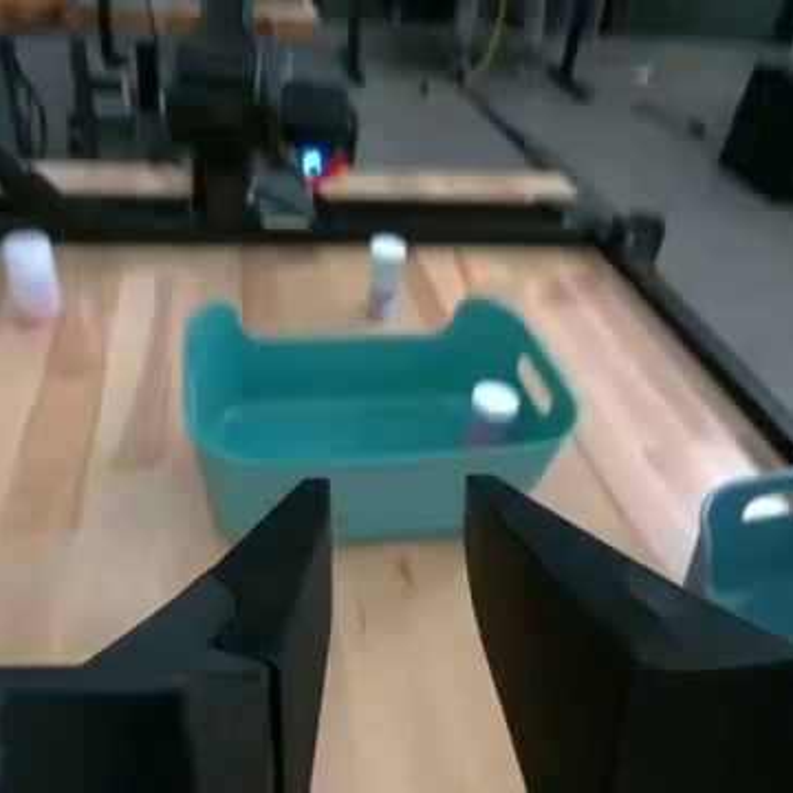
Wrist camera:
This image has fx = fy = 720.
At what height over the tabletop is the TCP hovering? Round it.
22 cm
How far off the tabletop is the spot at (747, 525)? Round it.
4 cm
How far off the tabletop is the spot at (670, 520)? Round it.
0 cm
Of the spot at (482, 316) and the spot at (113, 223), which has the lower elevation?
the spot at (113, 223)
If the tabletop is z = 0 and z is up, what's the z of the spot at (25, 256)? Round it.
5 cm
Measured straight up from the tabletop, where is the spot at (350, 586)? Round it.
0 cm
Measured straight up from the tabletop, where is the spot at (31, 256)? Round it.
5 cm
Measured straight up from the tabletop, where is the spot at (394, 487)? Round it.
5 cm
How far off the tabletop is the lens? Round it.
30 cm
